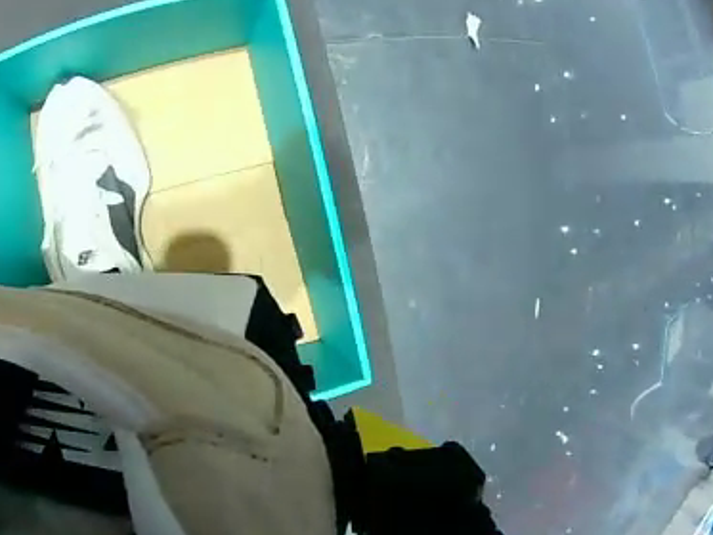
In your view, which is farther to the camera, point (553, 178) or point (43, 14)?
point (553, 178)

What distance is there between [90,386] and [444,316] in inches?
57.71

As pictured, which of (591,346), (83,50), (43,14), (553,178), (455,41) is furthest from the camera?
(591,346)

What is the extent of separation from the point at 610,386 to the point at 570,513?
2.905 feet

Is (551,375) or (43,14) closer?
(43,14)

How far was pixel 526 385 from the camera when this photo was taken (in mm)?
1662

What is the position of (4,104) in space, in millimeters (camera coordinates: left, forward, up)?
(352, 271, 169)

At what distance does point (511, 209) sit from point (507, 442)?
1047 millimetres

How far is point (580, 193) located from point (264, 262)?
5.645ft

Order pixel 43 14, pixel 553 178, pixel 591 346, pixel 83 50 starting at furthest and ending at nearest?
pixel 591 346 > pixel 553 178 > pixel 43 14 > pixel 83 50

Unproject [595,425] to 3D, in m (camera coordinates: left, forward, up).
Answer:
(-1.398, 1.921, -0.897)

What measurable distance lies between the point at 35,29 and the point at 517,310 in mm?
1720

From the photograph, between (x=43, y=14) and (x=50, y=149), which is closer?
(x=50, y=149)

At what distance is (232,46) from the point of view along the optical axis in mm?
396

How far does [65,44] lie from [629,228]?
7.792ft

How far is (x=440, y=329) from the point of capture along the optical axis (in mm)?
1469

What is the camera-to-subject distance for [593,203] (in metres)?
1.72

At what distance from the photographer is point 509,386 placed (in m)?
1.63

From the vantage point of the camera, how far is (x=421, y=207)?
1.39 meters

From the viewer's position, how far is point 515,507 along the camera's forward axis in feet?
5.79

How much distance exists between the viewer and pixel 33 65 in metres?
0.25

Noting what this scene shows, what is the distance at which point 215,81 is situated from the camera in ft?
1.31

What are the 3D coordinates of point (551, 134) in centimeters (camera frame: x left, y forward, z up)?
(-87.4, 158.5, 57.8)
